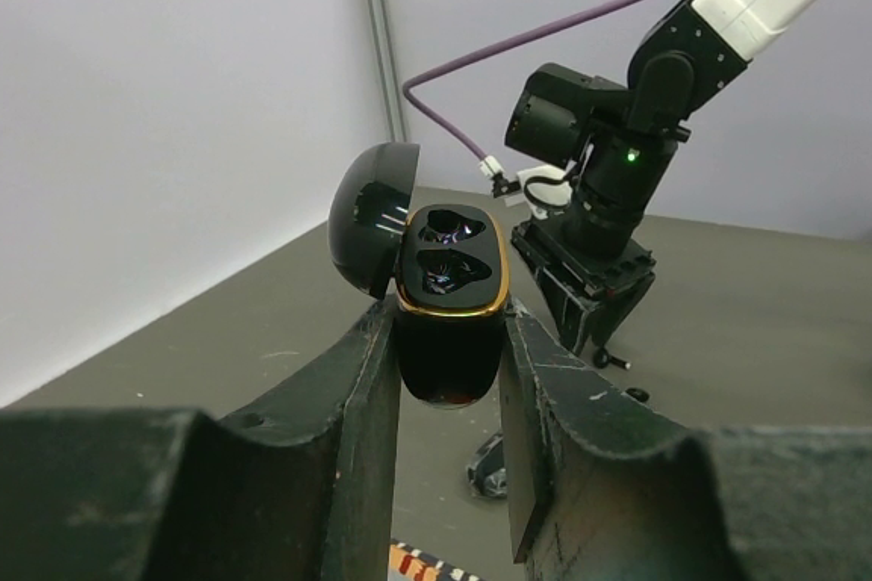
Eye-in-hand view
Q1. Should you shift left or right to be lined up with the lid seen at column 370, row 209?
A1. left

